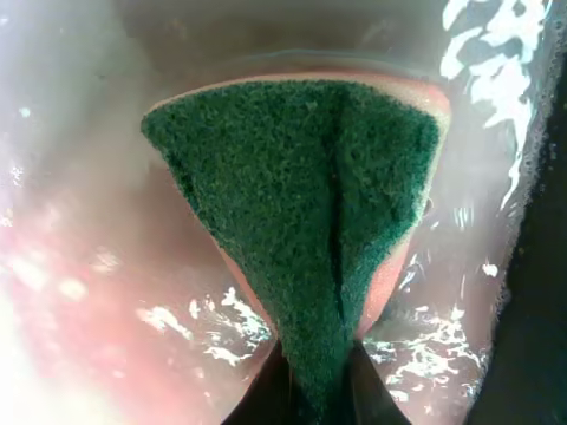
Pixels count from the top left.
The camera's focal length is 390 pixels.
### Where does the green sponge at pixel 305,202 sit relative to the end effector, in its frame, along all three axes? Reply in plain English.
My fingers reach the green sponge at pixel 305,202 once I move 0.0 inches to the left, 1.7 inches up and 0.3 inches back.

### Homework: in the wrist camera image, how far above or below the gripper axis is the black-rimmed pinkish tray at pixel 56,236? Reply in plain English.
On the wrist cam picture, the black-rimmed pinkish tray at pixel 56,236 is away from where the fingers aim, vertically, by 1.0 inches up.

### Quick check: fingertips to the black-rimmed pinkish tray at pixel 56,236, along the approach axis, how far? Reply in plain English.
The approach-axis offset between the TCP and the black-rimmed pinkish tray at pixel 56,236 is 0.4 inches.

